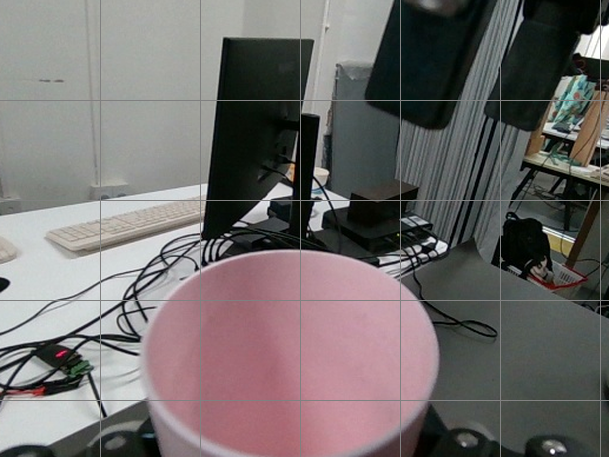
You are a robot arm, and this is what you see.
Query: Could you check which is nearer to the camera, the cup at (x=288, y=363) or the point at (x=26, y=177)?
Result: cup at (x=288, y=363)
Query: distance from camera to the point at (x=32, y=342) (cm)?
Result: 71.2
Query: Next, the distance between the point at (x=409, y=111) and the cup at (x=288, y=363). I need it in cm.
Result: 12.9
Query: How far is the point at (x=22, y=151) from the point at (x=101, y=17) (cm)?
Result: 66.9
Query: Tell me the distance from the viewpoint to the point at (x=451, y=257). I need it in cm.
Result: 117.0
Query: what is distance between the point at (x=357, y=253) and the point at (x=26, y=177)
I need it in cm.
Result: 169.5
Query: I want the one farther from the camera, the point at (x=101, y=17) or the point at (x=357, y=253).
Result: point at (x=101, y=17)
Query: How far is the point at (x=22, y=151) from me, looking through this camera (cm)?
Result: 200.8
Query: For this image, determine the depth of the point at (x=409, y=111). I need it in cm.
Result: 21.3
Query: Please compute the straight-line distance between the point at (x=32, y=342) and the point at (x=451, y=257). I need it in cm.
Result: 92.7
